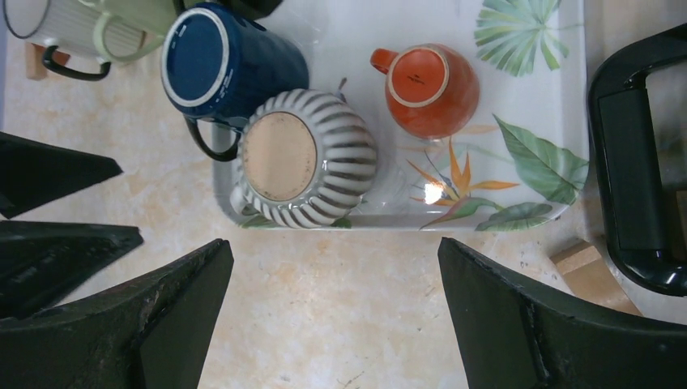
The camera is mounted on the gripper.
To align with the gripper, the blue mug seen at <232, 65> must be shifted in the image frame to the right.
The gripper backs away from the orange mug seen at <433, 84> by moving to the left.
As seen in the photo, from the striped white mug seen at <306, 158> the gripper is off to the right.
